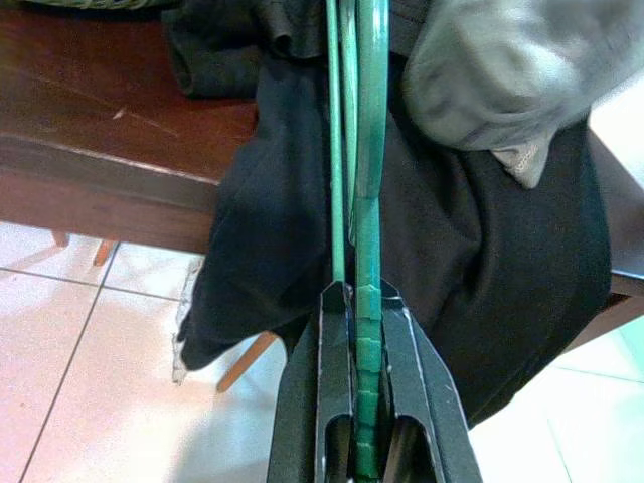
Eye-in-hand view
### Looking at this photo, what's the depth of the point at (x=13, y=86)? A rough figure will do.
0.15 metres

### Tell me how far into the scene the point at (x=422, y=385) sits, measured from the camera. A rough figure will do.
0.07 metres

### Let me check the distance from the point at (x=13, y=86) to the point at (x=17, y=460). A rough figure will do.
0.73 metres

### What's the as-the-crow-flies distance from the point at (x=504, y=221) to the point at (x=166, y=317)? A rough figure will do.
0.80 metres

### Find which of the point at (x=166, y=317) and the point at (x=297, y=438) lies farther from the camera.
The point at (x=166, y=317)

